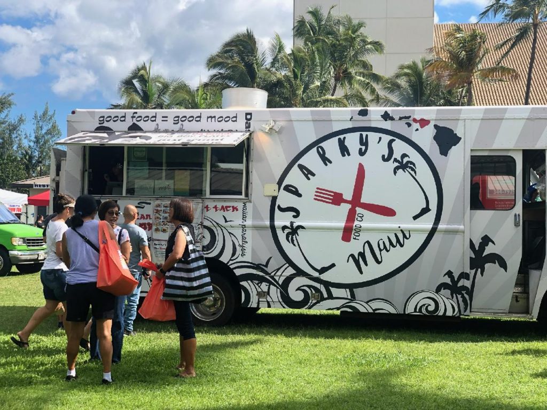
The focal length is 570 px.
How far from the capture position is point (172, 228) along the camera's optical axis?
26.3 ft

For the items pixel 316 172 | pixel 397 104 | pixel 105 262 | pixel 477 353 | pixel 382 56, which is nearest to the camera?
pixel 105 262

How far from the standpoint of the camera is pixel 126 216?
6578mm

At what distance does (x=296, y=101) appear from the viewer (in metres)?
29.9

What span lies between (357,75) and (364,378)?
98.8 feet

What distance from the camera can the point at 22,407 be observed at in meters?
4.64

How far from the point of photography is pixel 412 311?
7539 mm

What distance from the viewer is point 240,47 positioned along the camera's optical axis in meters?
31.1

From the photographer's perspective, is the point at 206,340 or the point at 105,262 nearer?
the point at 105,262

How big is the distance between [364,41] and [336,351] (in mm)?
30011

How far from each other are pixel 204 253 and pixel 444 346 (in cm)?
336

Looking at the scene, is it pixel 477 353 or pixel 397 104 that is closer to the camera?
pixel 477 353

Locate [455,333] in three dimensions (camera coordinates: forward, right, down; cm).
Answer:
(777, 248, 176)

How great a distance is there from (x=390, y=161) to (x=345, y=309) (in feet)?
6.83

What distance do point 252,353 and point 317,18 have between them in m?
30.8

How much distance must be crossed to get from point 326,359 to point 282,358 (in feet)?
1.58

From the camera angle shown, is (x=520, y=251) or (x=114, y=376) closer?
(x=114, y=376)

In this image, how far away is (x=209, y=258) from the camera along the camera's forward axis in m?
7.93

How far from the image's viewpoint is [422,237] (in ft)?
24.6

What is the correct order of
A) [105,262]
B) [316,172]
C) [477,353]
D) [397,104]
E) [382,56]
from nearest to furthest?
[105,262], [477,353], [316,172], [397,104], [382,56]

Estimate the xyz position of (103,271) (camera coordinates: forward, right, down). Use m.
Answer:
(5.11, -1.53, 0.60)

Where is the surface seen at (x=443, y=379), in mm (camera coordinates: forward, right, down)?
(5500, 1644, 1690)

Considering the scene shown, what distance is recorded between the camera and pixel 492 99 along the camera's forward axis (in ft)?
129
